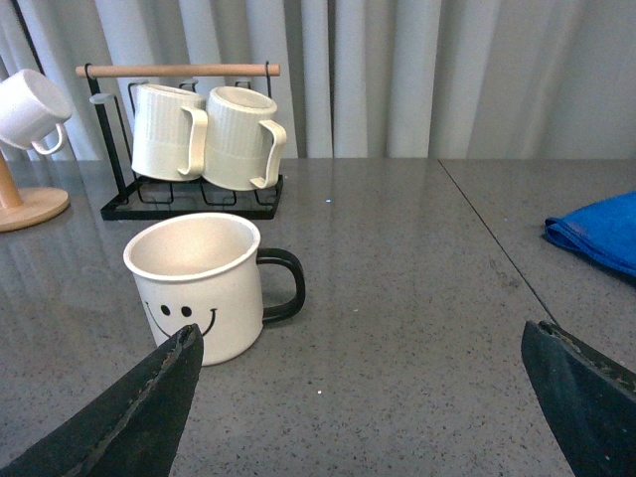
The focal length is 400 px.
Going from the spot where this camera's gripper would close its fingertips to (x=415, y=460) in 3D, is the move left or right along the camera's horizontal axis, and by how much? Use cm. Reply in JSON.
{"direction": "right", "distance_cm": 5.0}

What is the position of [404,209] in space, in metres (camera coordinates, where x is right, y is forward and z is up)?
(0.116, 0.531, 0.046)

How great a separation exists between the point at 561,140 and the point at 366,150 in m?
0.364

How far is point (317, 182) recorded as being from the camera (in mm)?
619

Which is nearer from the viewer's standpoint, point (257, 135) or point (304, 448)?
point (304, 448)

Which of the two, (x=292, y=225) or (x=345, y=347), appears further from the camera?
(x=292, y=225)

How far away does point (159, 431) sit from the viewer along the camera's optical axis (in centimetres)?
7.8

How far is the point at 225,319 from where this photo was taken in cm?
27.6

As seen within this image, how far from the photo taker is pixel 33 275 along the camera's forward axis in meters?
0.405

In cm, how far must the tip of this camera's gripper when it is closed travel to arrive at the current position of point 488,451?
19.7

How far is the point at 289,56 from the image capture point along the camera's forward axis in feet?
2.143

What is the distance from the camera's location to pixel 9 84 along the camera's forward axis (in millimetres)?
445

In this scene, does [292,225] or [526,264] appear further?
[292,225]

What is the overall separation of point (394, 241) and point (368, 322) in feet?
0.472

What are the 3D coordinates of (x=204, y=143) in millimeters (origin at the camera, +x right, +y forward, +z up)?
(-128, 442, 112)

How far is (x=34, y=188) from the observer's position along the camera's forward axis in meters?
0.585

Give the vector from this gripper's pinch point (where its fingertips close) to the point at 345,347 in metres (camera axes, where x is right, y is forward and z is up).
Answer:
(0.013, 0.214, -0.060)

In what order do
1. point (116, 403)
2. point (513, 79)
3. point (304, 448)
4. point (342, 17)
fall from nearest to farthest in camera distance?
point (116, 403) → point (304, 448) → point (342, 17) → point (513, 79)

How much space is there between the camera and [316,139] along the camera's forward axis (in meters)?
0.718

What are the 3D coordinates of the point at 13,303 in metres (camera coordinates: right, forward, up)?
(-0.285, 0.365, -0.056)

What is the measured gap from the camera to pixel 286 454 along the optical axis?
0.238 metres

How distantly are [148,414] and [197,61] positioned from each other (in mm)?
671

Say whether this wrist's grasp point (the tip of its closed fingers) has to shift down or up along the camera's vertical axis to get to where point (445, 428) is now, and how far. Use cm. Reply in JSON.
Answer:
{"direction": "down", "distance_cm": 9.6}

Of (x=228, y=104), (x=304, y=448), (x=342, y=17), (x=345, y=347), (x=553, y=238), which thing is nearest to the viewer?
(x=304, y=448)

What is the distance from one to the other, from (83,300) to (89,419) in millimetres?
351

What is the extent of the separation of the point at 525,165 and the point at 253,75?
48.0cm

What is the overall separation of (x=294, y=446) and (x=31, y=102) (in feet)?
1.548
